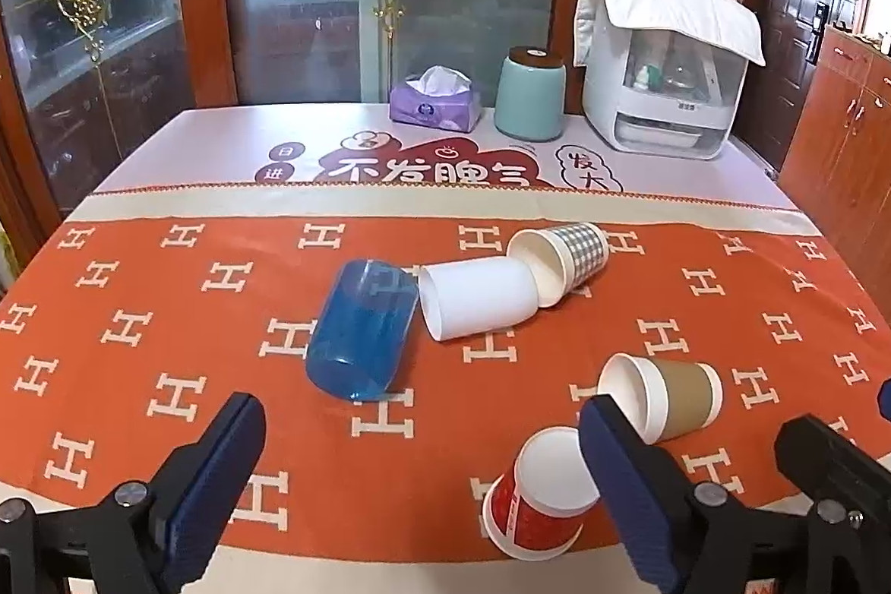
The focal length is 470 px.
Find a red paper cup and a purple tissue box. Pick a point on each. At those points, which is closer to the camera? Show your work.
Red paper cup: at (535, 507), depth ~ 22.9 cm
Purple tissue box: at (455, 113), depth ~ 72.8 cm
Comparison: 22.9 < 72.8
Closer to the camera: red paper cup
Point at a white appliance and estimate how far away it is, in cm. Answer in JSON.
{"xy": [665, 48], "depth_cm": 62.3}
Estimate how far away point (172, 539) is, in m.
0.063
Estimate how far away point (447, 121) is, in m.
0.739
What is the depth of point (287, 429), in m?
0.337
